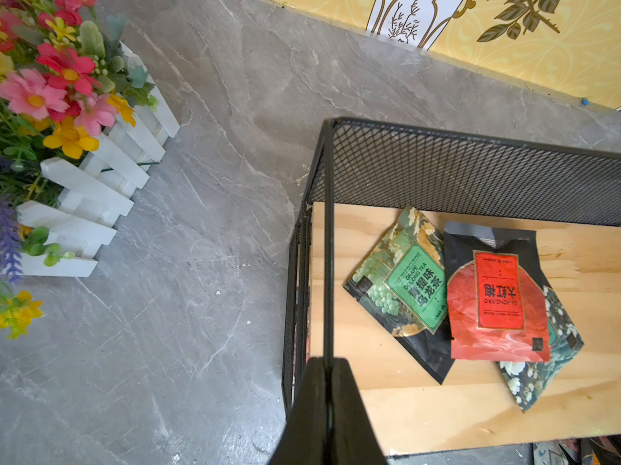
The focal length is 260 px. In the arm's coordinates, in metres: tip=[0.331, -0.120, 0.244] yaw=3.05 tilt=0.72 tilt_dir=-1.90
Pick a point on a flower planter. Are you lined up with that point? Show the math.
Flower planter: pixel (81, 189)
Spot straight below the gripper: (299, 337)
Gap right in the picture ≈ -0.192 m
Gap up in the picture ≈ 0.113 m
Picture right, in the arm's axes = (cos(yaw), sin(yaw)) = (cos(3.05), sin(3.05)) = (-0.996, 0.091)
Picture up, in the arm's axes = (-sin(yaw), cos(yaw)) = (-0.091, -0.996)
Move = gap right × picture right + gap up × picture up = -0.192 × (-0.996, 0.091) + 0.113 × (-0.091, -0.996) = (0.181, -0.130) m
Goal = tip + move = (0.331, -0.120) + (0.181, -0.130) = (0.512, -0.250) m
Distance to move = √(0.181² + (-0.130)²) = 0.223 m
Lined up (within 0.02 m)? 0.223 ≥ 0.02, so no
